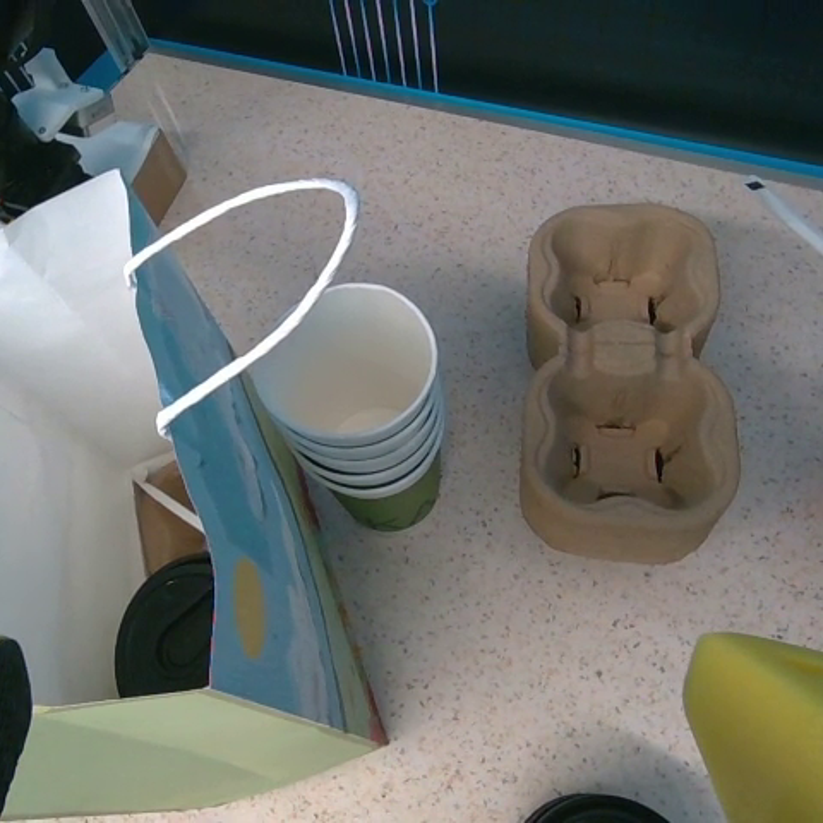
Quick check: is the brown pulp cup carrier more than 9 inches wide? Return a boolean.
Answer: False
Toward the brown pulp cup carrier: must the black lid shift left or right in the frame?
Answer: right
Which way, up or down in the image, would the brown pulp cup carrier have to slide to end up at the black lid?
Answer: down
